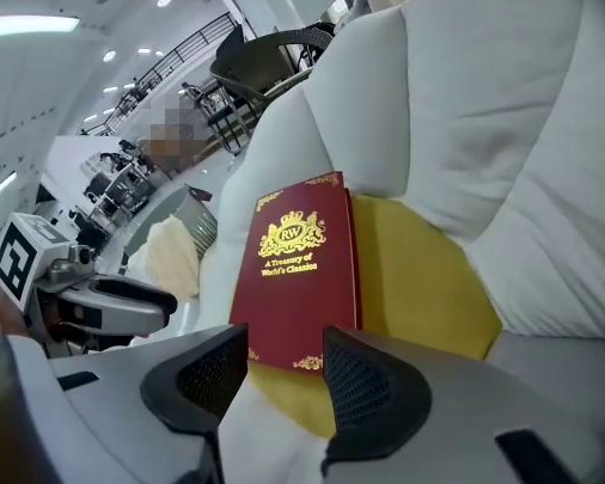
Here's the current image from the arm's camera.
1. quick q: the book at pixel column 298, row 270 under 400 millimetres from the cam? Reply YES or NO.
YES
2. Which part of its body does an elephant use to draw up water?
Its trunk
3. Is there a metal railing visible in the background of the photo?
Yes, there is.
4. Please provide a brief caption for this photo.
A red book resting on a cushioned seat
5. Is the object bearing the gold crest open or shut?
Shut
6. Need the farther of the surface at column 242, row 336 and the surface at column 207, row 354 from the camera. Reply in plain English.
It's the surface at column 242, row 336.
7. How much deeper does the surface at column 139, row 230 sit in the image than the surface at column 329, row 104? Reply in plain English.
Around 240 millimetres deeper.
